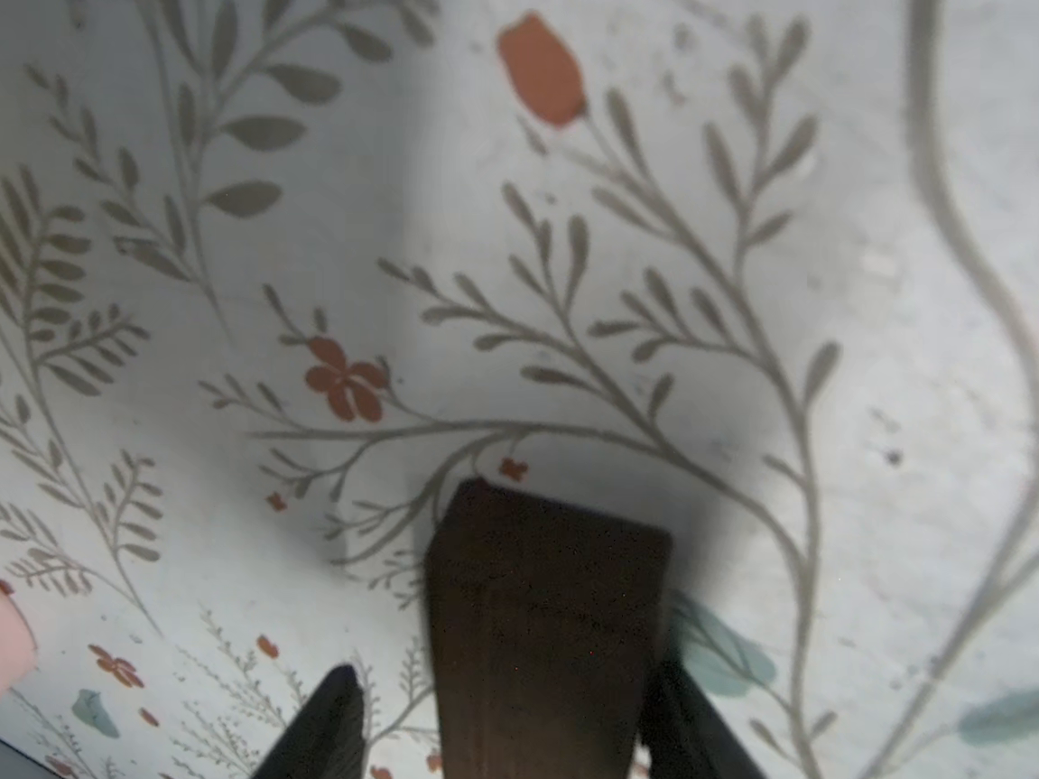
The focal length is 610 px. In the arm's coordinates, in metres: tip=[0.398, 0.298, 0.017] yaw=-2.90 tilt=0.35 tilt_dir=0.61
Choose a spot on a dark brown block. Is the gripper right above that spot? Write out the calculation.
Dark brown block: pixel (549, 654)
Spot straight below the gripper: (526, 685)
Gap right in the picture ≈ 0.005 m
Gap up in the picture ≈ 0.024 m
Picture right, in the arm's axes = (cos(yaw), sin(yaw)) = (cos(-2.90), sin(-2.90)) = (-0.971, -0.239)
Picture up, in the arm's axes = (-sin(yaw), cos(yaw)) = (0.239, -0.971)
Move = gap right × picture right + gap up × picture up = 0.005 × (-0.971, -0.239) + 0.024 × (0.239, -0.971) = (0.001, -0.024) m
New position = tip + move = (0.398, 0.298) + (0.001, -0.024) = (0.399, 0.274) m
Distance to move = √(0.001² + (-0.024)²) = 0.024 m
Lined up (within 0.02 m)? 0.024 ≥ 0.02, so no
